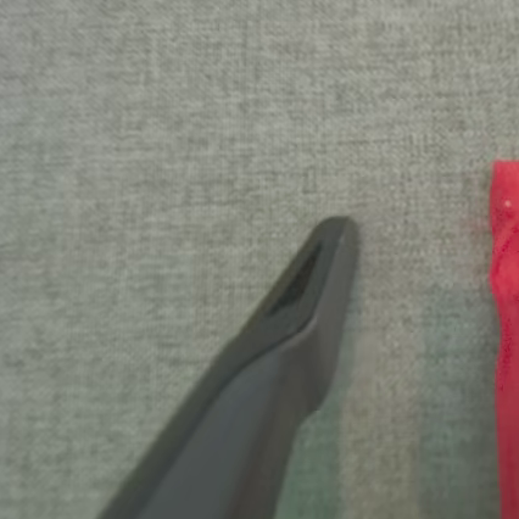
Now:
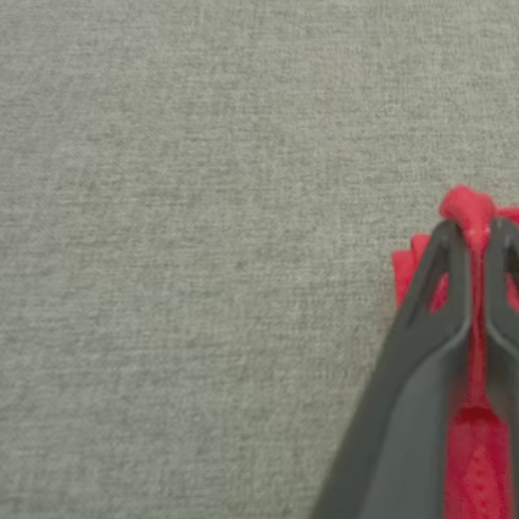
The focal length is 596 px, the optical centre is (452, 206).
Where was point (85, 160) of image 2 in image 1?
[8, 395]
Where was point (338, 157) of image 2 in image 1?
[405, 387]
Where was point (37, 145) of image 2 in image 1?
out of view
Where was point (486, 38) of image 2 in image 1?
out of view
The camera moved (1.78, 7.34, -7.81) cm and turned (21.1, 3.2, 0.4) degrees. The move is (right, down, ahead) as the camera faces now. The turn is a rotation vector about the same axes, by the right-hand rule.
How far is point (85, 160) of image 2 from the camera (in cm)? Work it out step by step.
Same point in image 1: (8, 395)
Lens distortion: too large to triangulate
Depth ≈ 15.0 cm
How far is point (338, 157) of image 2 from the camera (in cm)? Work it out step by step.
Same point in image 1: (405, 387)
Lens distortion: small
Without the rotation = (405, 387) rotated by (-21.1, -3.2, -0.4) degrees = (360, 675)
Parallax in y = 675 - 157 = 518 px
Pixels from centre = 675 - 206 = 469 px
Depth = (focal length × move down - pixels from centre × move ahead) / parallax = (596 × 7.34 - 469 × (-7.81)) / 518 = (4374.64 - (-3662.89)) / 518 = 8037.53 / 518 = 15.5 cm
